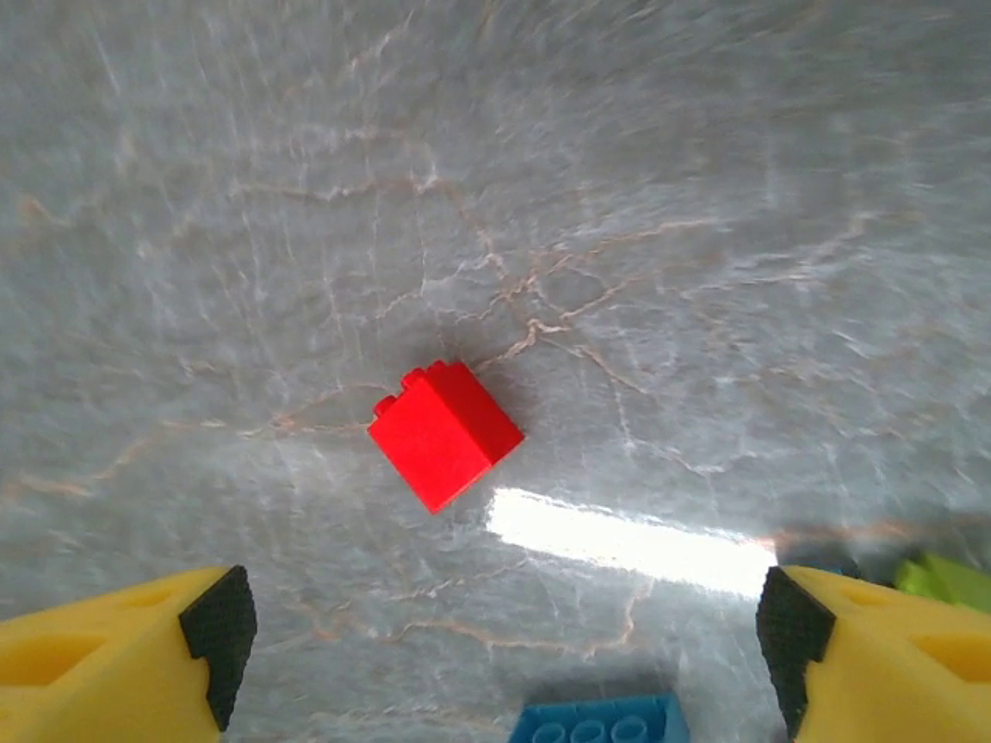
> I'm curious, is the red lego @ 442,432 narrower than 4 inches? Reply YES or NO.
YES
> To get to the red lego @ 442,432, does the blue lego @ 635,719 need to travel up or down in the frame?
up
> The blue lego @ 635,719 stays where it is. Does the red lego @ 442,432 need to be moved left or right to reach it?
right
